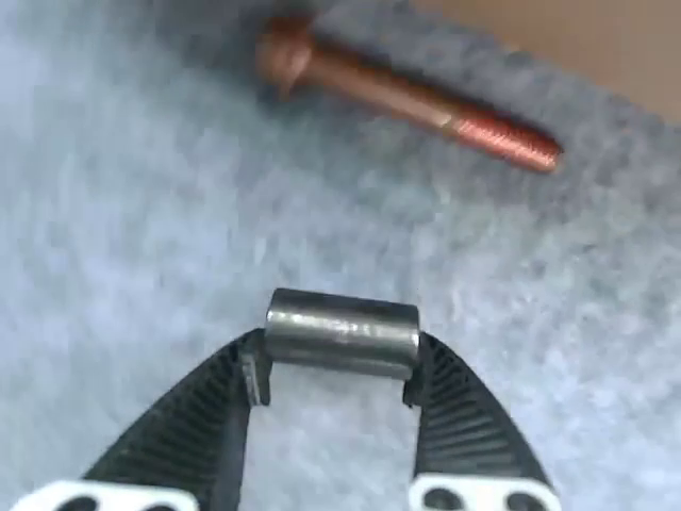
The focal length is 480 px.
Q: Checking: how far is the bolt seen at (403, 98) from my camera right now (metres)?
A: The depth is 0.117 metres.
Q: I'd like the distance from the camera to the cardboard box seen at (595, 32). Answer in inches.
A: 3.5 inches from the camera.
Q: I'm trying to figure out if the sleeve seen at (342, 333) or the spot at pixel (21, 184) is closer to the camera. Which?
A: The sleeve seen at (342, 333).
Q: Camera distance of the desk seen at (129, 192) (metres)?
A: Depth: 0.133 metres.
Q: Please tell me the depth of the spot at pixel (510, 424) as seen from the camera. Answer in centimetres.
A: Looks like 9.1 centimetres.
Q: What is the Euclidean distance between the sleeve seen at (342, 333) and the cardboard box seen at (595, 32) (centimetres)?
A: Somewhere around 7.7 centimetres.
